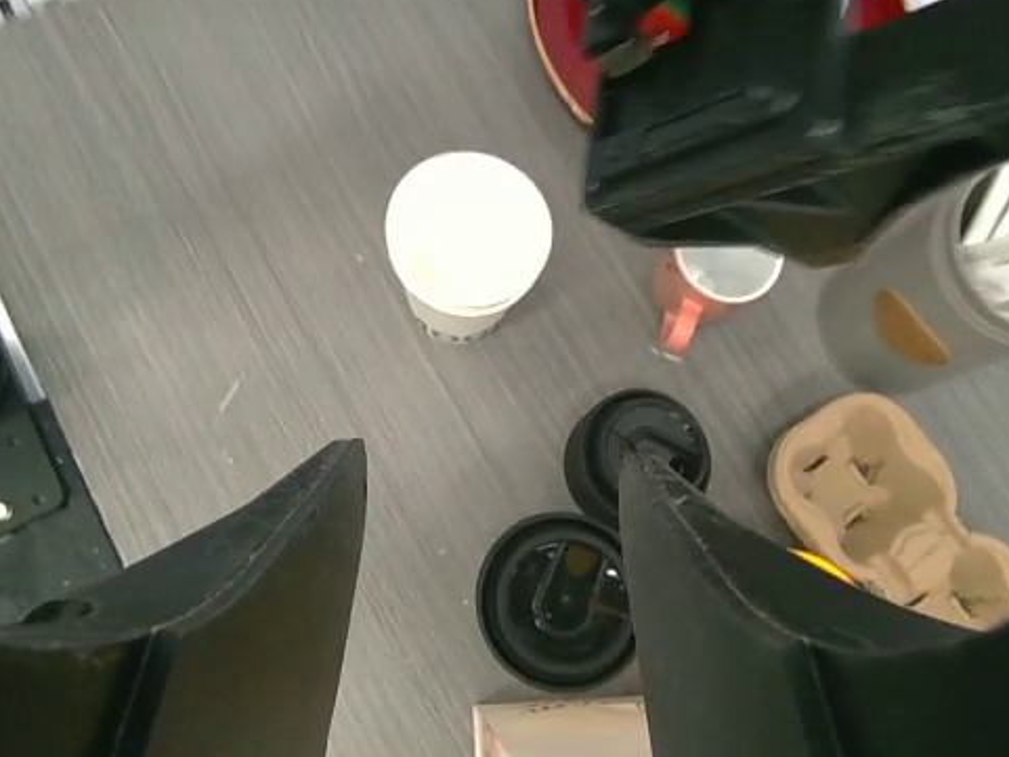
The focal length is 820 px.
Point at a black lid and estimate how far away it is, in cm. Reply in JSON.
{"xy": [554, 617], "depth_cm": 40.1}
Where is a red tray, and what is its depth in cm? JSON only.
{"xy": [554, 5], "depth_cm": 61.5}
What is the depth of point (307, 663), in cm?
10.4
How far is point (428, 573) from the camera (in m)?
0.518
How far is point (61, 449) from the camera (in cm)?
50.9
